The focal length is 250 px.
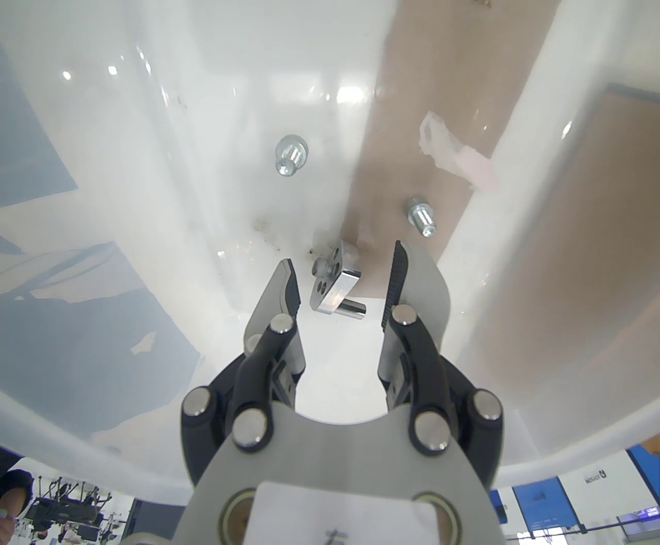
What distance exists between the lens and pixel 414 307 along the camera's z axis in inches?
3.77

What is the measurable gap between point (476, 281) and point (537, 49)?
121mm

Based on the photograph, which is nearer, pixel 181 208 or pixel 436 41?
pixel 436 41

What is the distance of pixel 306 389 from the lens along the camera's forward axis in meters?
0.253

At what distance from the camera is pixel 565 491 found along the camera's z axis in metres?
2.748

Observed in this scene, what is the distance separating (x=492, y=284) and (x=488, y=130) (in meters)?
0.100

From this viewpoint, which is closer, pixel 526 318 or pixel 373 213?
pixel 373 213

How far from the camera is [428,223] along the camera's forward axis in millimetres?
123

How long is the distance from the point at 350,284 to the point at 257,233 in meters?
0.054

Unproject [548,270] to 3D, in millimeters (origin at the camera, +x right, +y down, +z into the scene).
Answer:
(114, 4, 133)

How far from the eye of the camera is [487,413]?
65mm

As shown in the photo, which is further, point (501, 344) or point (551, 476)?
point (501, 344)

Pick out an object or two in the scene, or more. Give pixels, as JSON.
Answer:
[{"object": "small drilled metal block", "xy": [330, 285]}]

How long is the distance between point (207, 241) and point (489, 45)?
0.144m

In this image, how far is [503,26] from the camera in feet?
0.260

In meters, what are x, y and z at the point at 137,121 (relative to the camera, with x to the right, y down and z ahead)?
(-0.076, -0.053, 0.087)

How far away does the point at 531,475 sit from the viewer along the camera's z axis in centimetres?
11.5

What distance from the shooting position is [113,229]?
0.113 metres
